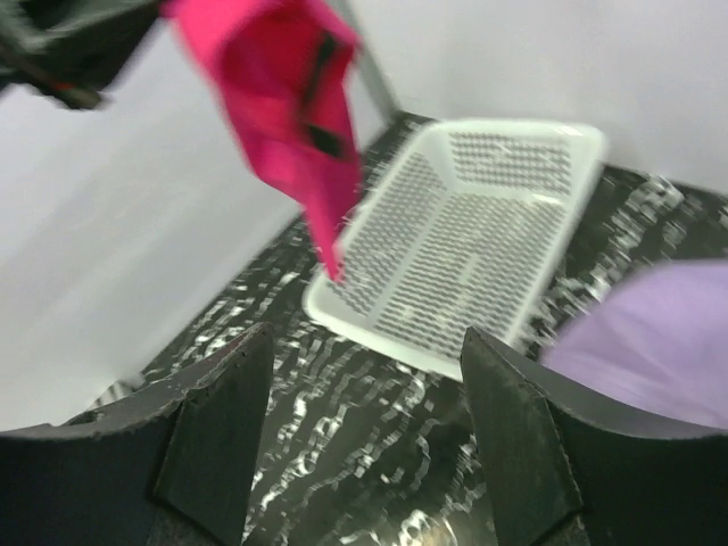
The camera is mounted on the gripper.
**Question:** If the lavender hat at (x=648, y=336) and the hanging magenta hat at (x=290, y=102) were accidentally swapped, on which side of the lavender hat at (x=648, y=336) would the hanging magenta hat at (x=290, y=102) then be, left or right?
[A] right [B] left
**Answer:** [A] right

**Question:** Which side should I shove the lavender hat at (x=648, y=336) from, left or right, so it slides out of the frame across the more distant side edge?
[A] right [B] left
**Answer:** [A] right

